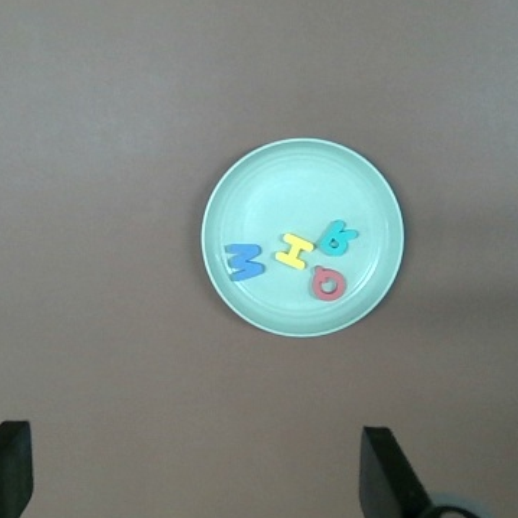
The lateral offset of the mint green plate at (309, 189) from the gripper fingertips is 8.8 centimeters to the right.
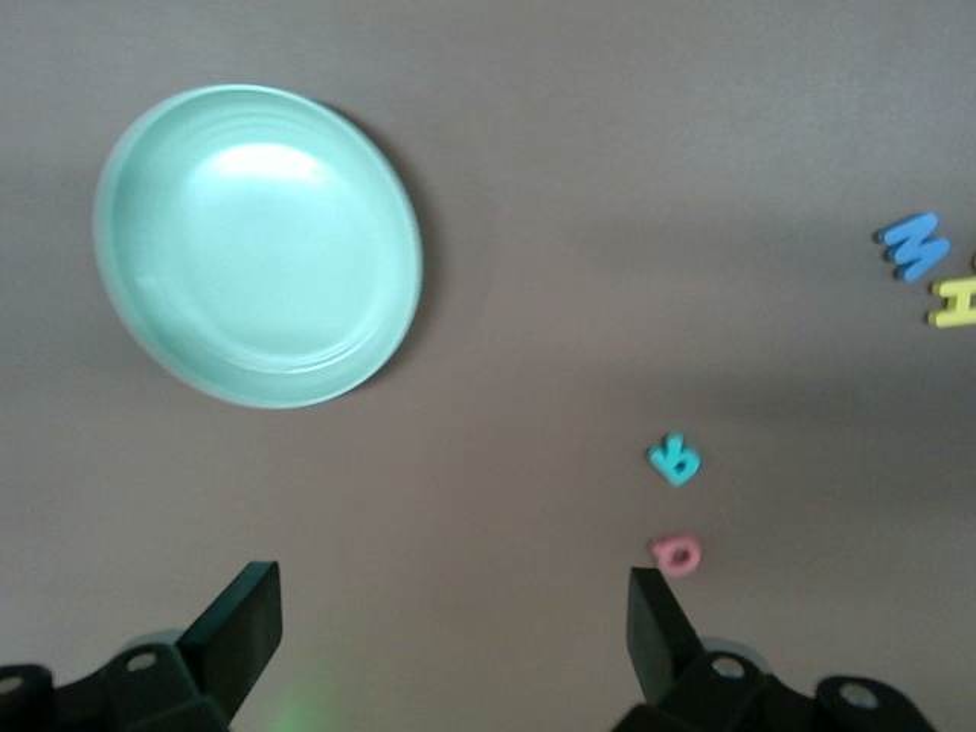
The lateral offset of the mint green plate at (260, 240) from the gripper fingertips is 14.1 centimeters to the left.
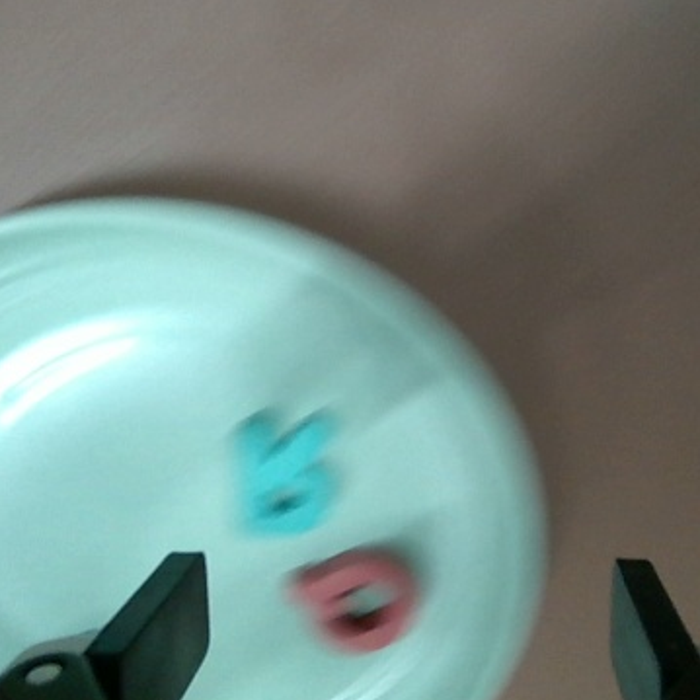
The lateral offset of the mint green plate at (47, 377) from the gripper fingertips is 10.0 centimeters to the left.
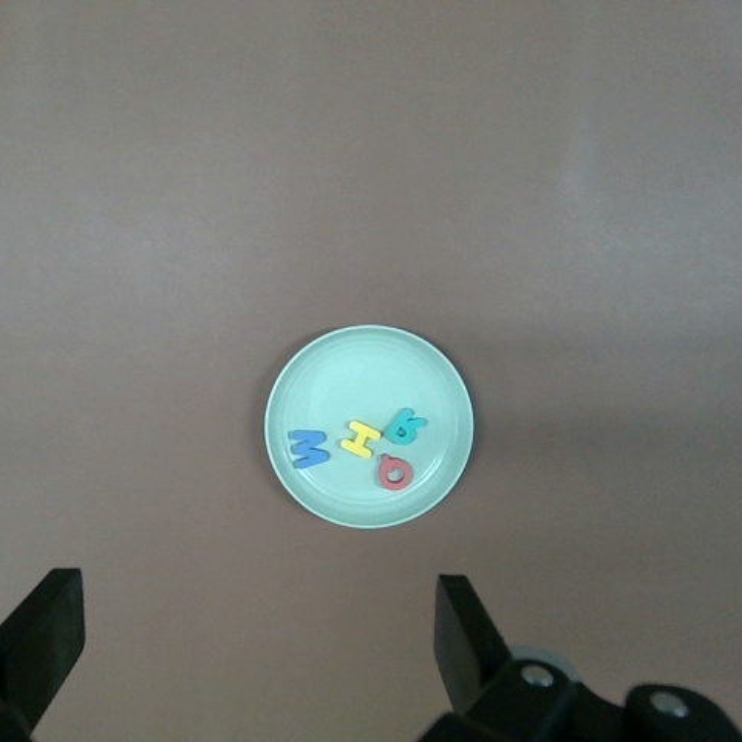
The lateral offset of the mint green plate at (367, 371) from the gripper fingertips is 7.7 centimeters to the right.
